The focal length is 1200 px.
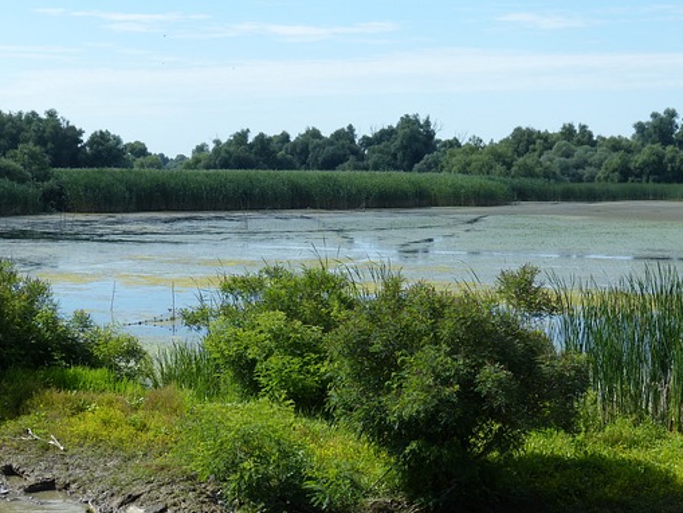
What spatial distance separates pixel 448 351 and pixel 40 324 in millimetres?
6275

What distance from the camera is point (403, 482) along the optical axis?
883 cm

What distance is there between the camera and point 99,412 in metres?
11.3

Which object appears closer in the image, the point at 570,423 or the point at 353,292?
the point at 570,423

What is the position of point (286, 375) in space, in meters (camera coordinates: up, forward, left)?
(-1.13, 11.40, 0.52)

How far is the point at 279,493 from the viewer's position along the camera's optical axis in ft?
29.0

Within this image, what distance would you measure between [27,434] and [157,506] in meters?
2.31

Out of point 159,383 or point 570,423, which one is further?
point 159,383

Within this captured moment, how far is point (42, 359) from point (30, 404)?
1647 mm

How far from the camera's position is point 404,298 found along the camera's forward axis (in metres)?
9.28

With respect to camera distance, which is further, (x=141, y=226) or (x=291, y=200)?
(x=291, y=200)

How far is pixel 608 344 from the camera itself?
1184 cm

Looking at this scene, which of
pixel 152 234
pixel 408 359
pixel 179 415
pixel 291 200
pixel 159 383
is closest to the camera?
pixel 408 359

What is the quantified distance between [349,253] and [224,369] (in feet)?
65.5

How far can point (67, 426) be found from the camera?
1108cm

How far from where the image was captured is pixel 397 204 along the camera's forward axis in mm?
68096

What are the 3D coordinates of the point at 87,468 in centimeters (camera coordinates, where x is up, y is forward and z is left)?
(-183, 1031, 219)

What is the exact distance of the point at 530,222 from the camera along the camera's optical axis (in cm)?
5057

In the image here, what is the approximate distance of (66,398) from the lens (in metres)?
11.6

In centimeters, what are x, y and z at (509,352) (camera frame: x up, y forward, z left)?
(-68, 857, -119)

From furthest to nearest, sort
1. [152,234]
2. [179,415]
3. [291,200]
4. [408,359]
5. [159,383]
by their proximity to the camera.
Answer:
1. [291,200]
2. [152,234]
3. [159,383]
4. [179,415]
5. [408,359]

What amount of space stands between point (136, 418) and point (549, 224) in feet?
128

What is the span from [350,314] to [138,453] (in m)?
2.31
